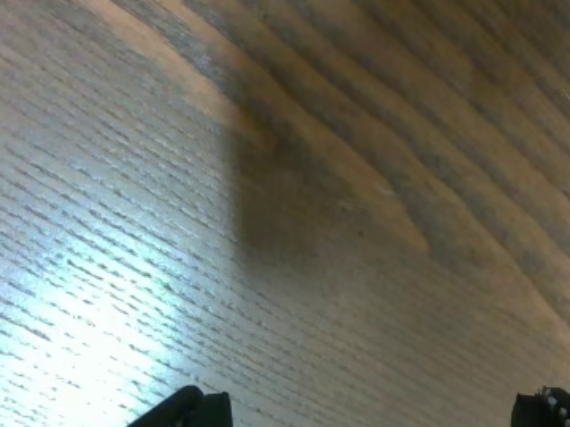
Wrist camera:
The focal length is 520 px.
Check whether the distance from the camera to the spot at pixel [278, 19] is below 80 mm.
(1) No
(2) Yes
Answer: (1)
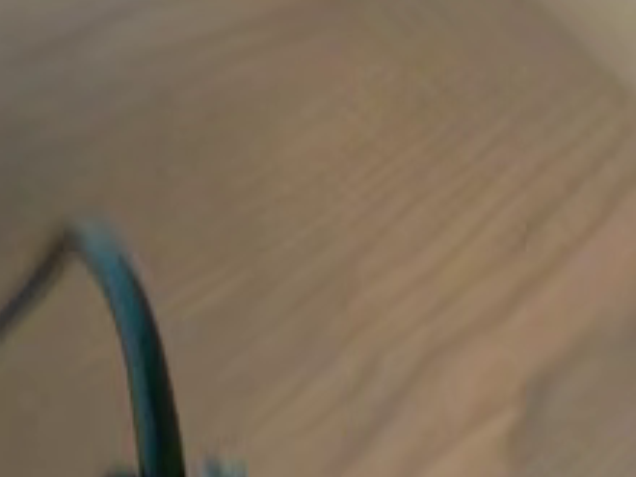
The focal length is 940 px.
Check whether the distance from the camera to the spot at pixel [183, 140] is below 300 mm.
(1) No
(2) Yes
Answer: (1)
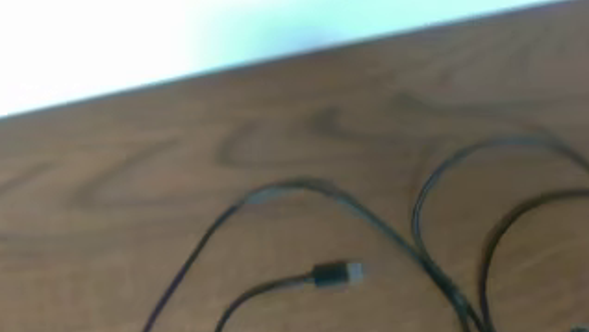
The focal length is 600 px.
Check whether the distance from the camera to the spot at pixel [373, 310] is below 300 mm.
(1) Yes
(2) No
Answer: (2)
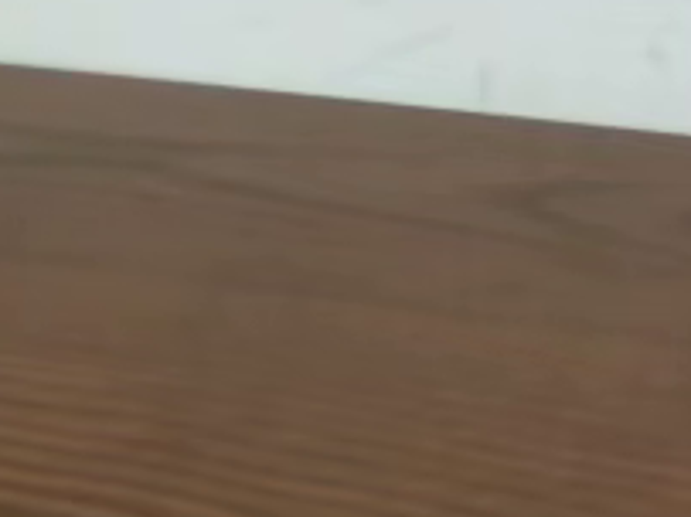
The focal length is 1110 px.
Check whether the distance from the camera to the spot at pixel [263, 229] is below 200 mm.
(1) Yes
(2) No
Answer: (2)
